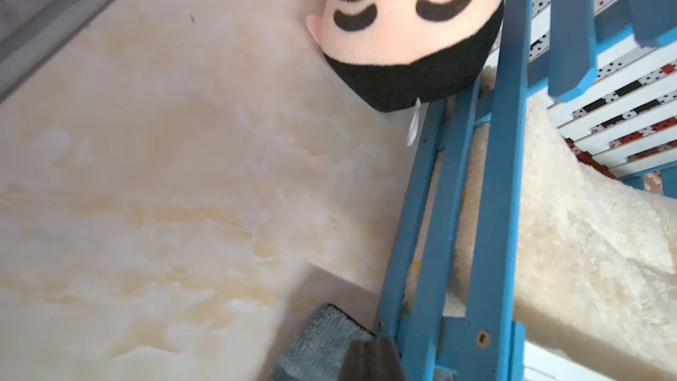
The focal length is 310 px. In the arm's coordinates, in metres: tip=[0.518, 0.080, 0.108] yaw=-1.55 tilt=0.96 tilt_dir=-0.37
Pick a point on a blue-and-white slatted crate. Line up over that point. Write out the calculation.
Blue-and-white slatted crate: at (490, 242)
Going straight down, the gripper lands at: (288, 341)
Gap right in the picture ≈ 0.064 m
Gap up in the picture ≈ 0.039 m
Picture right, in the arm's axes = (cos(yaw), sin(yaw)) = (cos(-1.55), sin(-1.55)) = (0.021, -1.000)
Picture up, in the arm's axes = (-sin(yaw), cos(yaw)) = (1.000, 0.021)
Move = gap right * picture right + gap up * picture up = 0.064 * (0.021, -1.000) + 0.039 * (1.000, 0.021) = (0.040, -0.063) m
Goal = tip + move = (0.518, 0.080) + (0.040, -0.063) = (0.558, 0.017) m
Length of the move = sqrt(0.040^2 + (-0.063)^2) = 0.075 m
Lined up to begin with (within 0.02 m)? 0.075 >= 0.02, so no
